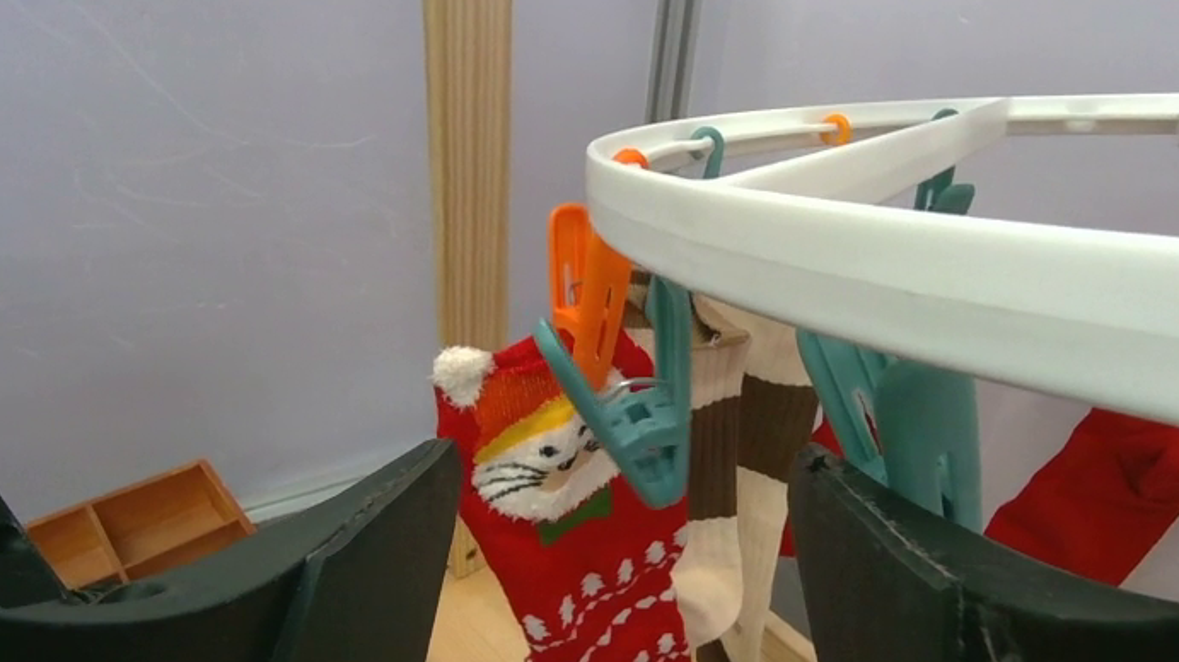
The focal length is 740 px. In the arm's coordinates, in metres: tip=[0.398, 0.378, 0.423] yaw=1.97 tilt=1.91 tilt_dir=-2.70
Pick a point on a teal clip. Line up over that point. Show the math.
Teal clip: at (900, 401)
Going straight down, the gripper lands at: (617, 458)
Error right in the image: about 0.047 m
Error up in the image: about -0.010 m (as if seen from straight overhead; perspective puts the point's pixel above the landing spot)
Image right, in the arm's axes = (cos(yaw), sin(yaw)) = (cos(1.97), sin(1.97)) = (-0.389, 0.921)
Image up, in the arm's axes = (-sin(yaw), cos(yaw)) = (-0.921, -0.389)
Move = error right * image right + error up * image up = 0.047 * (-0.389, 0.921) + (-0.010) * (-0.921, -0.389) = (-0.009, 0.047) m
New position = tip + move = (0.398, 0.378) + (-0.009, 0.047) = (0.389, 0.425) m
Length of the move = sqrt((-0.009)^2 + 0.047^2) = 0.048 m
Lined up before the move (within 0.02 m)? 0.048 >= 0.02, so no
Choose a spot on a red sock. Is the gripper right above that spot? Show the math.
Red sock: at (579, 546)
Going straight down, the gripper lands at: (617, 458)
Error right in the image: about -0.003 m
Error up in the image: about 0.078 m (as if seen from straight overhead; perspective puts the point's pixel below the landing spot)
Image right, in the arm's axes = (cos(yaw), sin(yaw)) = (cos(1.97), sin(1.97)) = (-0.389, 0.921)
Image up, in the arm's axes = (-sin(yaw), cos(yaw)) = (-0.921, -0.389)
Move = error right * image right + error up * image up = -0.003 * (-0.389, 0.921) + 0.078 * (-0.921, -0.389) = (-0.071, -0.033) m
New position = tip + move = (0.398, 0.378) + (-0.071, -0.033) = (0.327, 0.345) m
Length of the move = sqrt((-0.071)^2 + (-0.033)^2) = 0.078 m
Lined up (within 0.02 m)? 0.078 >= 0.02, so no
